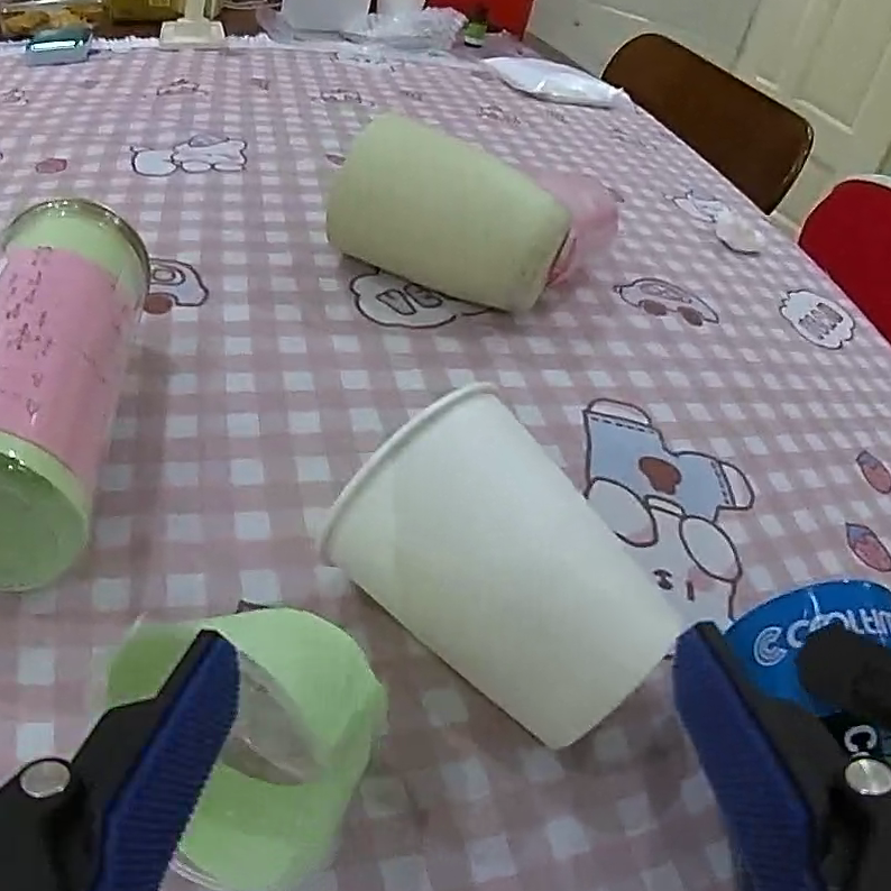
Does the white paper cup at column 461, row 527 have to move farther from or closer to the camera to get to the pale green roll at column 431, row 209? Farther.
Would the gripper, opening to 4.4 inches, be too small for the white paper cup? No.
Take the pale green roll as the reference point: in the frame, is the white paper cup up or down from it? Down.
